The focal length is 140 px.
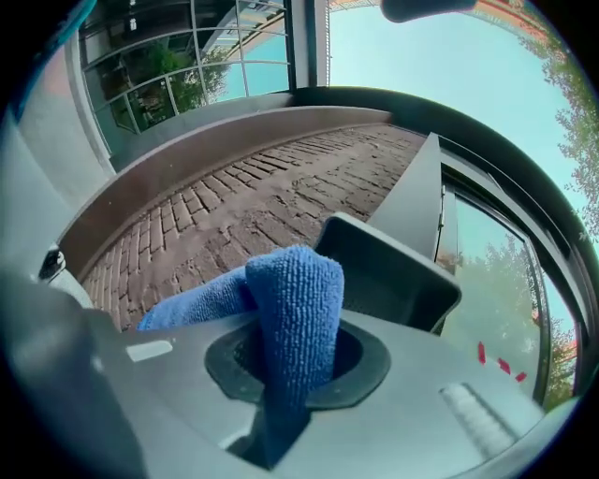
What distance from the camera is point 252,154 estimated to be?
780mm

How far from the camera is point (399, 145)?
98.9 cm

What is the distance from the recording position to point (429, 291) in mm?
85

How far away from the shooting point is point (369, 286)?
0.119 meters

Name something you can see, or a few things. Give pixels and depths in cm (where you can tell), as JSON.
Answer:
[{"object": "cloth", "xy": [295, 300]}, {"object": "dark hood", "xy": [388, 272], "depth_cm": 10.5}]

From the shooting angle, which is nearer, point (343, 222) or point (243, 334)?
point (243, 334)

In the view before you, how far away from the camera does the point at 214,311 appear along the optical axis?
0.283ft

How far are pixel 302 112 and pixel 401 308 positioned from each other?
4.292 ft

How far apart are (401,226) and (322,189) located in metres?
0.342

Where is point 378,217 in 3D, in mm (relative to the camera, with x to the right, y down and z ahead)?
(137, -34, 235)

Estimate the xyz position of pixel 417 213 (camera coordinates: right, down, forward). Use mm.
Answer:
(231, -45, 236)

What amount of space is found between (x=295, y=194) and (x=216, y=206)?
0.960 feet

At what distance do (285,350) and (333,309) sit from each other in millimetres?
33

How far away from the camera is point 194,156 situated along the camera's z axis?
58.8cm

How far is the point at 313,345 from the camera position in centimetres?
6.2

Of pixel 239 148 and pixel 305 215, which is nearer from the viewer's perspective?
pixel 305 215

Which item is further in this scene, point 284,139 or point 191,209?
point 284,139

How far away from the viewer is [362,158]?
2.355 ft
